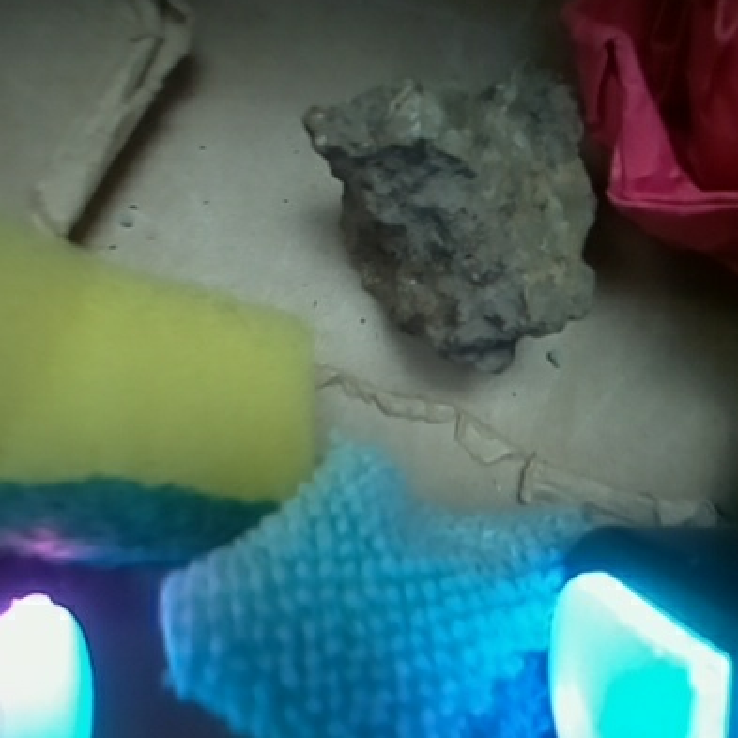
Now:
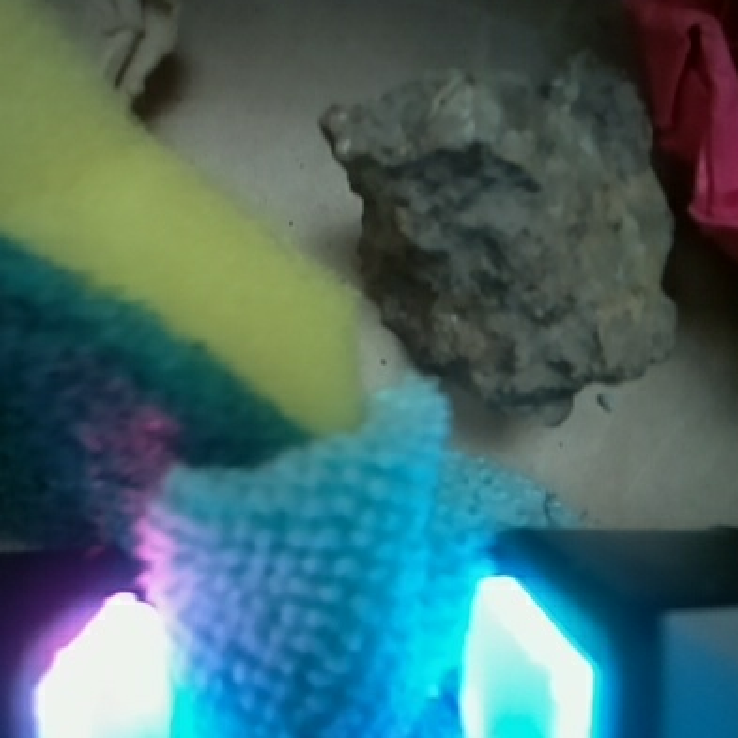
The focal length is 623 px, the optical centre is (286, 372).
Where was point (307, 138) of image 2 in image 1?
[299, 127]
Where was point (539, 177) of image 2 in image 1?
[475, 166]
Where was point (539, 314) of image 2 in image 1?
[476, 277]
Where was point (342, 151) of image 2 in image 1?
[319, 144]
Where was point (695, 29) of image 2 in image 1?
[610, 43]
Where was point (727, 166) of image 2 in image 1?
[636, 157]
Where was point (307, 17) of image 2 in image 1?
[303, 22]
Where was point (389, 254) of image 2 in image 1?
[362, 228]
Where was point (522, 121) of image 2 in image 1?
[462, 121]
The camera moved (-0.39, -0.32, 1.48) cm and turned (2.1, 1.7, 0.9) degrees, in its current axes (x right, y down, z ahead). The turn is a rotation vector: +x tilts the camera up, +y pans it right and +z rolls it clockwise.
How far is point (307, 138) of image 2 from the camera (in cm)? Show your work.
In image 1: (299, 127)
Lens distortion: small
Without the rotation = (299, 127) rotated by (-2.1, -1.7, -0.9) degrees = (277, 153)
Parallax in x = 277 − 307 = -30 px
Pixels from centre = 277 − 286 = -9 px
Depth = (focal length × move right − pixels from centre × move ahead) / parallax = (623 × (-0.39) − (-9) × 1.48) / (-30) = (-242.97 − (-13.32)) / (-30) = -229.65 / (-30) = 7.7 cm
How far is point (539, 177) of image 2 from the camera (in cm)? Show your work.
In image 1: (475, 166)
Lens distortion: small
Without the rotation = (475, 166) rotated by (-2.1, -1.7, -0.9) degrees = (450, 190)
Parallax in x = 450 − 539 = -89 px
Pixels from centre = 450 − 286 = 164 px
Depth = (focal length × move right − pixels from centre × move ahead) / parallax = (623 × (-0.39) − 164 × 1.48) / (-89) = (-242.97 − 242.72) / (-89) = -485.69 / (-89) = 5.5 cm
